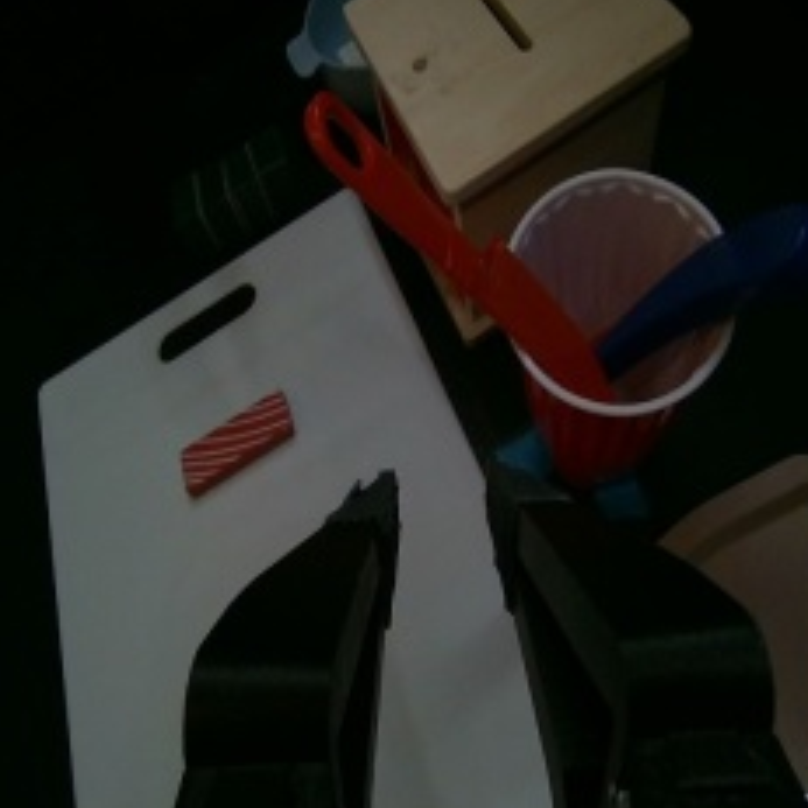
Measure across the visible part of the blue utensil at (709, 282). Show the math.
Actual size ≈ 2.6 cm
Opposite edges: (695, 252), (725, 315)
Apparent size = √((725 - 695)² + (315 - 252)²) = 70 px
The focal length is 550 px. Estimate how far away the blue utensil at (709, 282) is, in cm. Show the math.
Depth = focal length × actual size / apparent size = 550 × 2.6 / 70 = 20.4 cm
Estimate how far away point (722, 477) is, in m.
0.31
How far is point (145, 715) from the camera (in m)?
0.33
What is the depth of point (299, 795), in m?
0.07
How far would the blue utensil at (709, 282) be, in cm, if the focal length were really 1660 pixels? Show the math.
Depth = focal length × actual size / apparent size = 1660 × 2.6 / 70 = 61.7 cm
